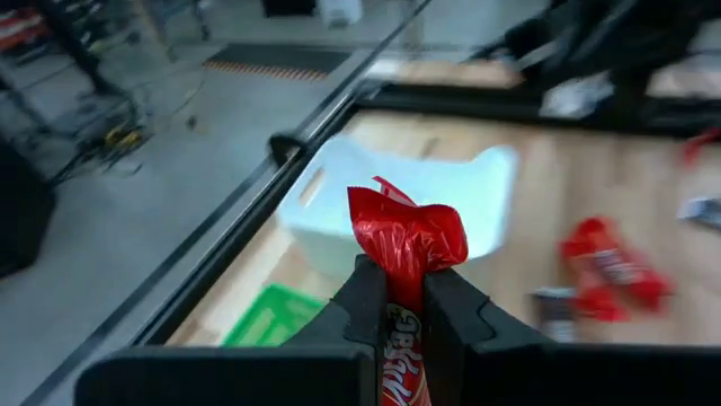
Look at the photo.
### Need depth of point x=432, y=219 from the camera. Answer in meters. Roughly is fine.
0.10 m.

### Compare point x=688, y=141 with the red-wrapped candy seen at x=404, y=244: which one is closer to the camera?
The red-wrapped candy seen at x=404, y=244.

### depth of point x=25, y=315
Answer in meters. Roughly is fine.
1.57 m.

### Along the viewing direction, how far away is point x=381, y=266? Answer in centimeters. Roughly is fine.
9 cm.

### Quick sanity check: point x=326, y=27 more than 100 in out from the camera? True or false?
True.

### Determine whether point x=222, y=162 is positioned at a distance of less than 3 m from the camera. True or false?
True.

